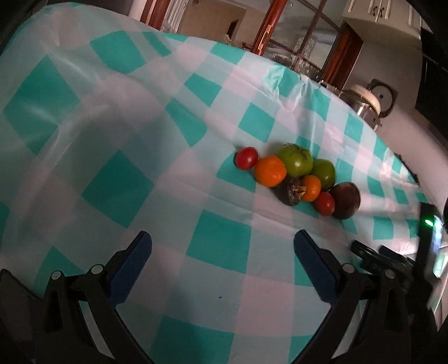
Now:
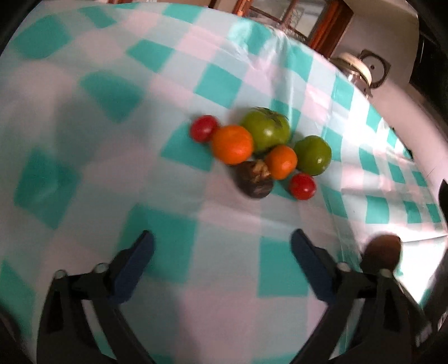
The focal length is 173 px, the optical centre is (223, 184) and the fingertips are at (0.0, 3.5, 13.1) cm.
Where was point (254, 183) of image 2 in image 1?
[289, 202]
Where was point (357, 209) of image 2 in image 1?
[365, 226]
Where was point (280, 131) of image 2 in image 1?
[306, 163]
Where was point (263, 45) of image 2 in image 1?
[292, 89]
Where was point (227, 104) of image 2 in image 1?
[263, 138]
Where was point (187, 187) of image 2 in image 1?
[240, 202]
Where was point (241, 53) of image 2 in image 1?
[274, 95]
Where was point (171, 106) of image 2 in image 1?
[221, 136]
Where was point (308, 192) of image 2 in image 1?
[329, 209]
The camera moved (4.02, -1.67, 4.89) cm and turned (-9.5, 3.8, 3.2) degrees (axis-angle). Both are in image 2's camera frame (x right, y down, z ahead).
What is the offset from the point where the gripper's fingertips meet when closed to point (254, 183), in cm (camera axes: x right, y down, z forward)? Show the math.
Same point in image 1: (289, 202)
Lens distortion: too large to triangulate
Estimated depth: about 16.7 cm
Right of the camera = (x - centre x) * depth / focal length = (254 - 223) * 16.7 / 173 = 3.0 cm
Down from the camera = (y - centre y) * depth / focal length = (183 - 184) * 16.7 / 173 = -0.1 cm
From the fingertips = (right, down, depth) - fingertips = (3.0, -0.1, 16.7) - (0.0, 3.5, 13.1) = (3.0, -3.6, 3.6) cm
If I closed now, would that point be between the fingertips? no
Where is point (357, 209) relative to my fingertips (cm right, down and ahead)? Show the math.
Same point in image 1: (365, 226)
Lens distortion: too large to triangulate
Estimated depth: about 23.5 cm
Right of the camera: about 23.7 cm
Down from the camera: about 4.3 cm
From the fingertips = (right, down, depth) - fingertips = (23.7, 4.3, 23.5) - (0.0, 3.5, 13.1) = (23.7, 0.8, 10.4) cm
If I closed now, would that point be between the fingertips? no
